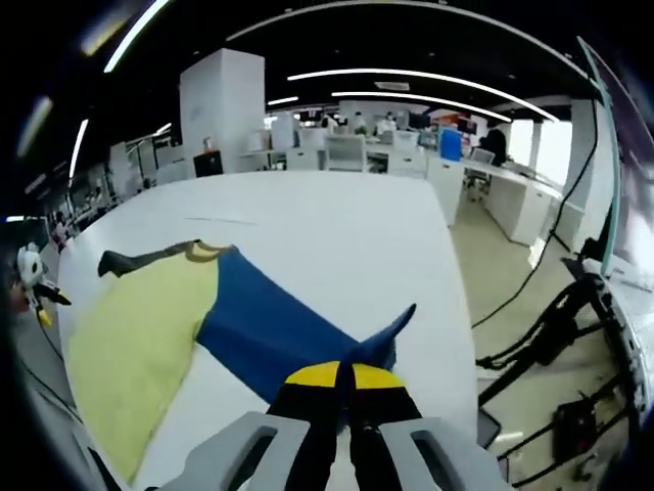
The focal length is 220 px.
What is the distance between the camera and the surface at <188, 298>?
265 millimetres.
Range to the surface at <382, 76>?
4177 millimetres.
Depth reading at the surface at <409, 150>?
1889 millimetres.
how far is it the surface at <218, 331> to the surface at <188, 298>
92 millimetres.
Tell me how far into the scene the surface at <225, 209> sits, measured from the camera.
595 millimetres.
